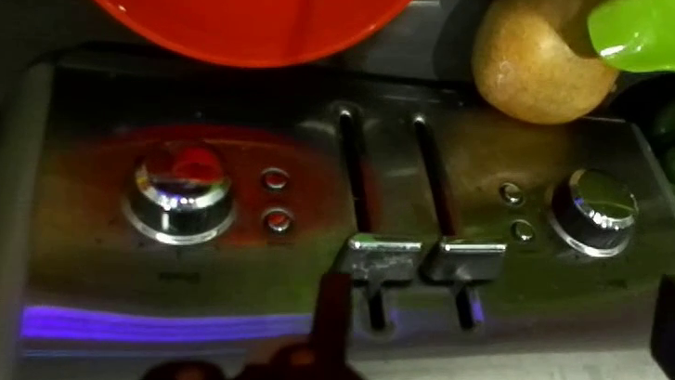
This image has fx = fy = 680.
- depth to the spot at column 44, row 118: 25.4 cm.
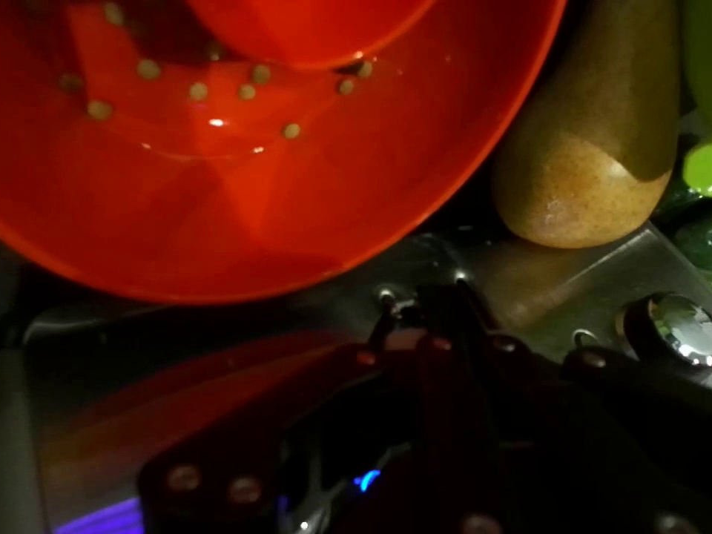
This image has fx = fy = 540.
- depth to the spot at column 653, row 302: 20.4 cm.
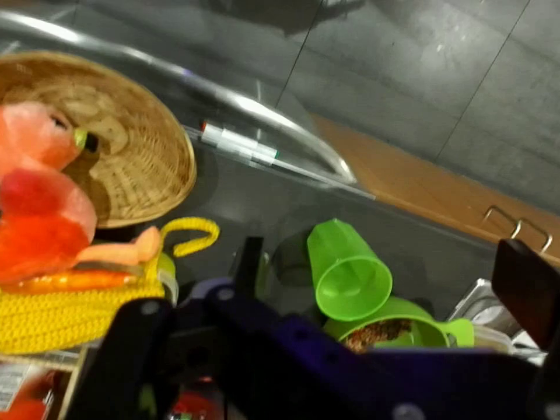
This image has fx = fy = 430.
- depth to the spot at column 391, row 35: 123.7 cm.
